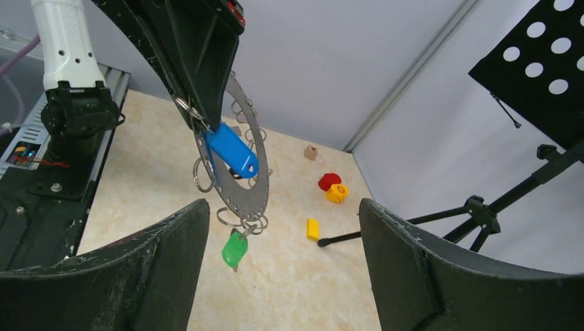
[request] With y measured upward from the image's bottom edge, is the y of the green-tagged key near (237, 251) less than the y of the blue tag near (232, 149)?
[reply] yes
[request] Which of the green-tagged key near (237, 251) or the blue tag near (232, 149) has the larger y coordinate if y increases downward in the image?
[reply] the green-tagged key
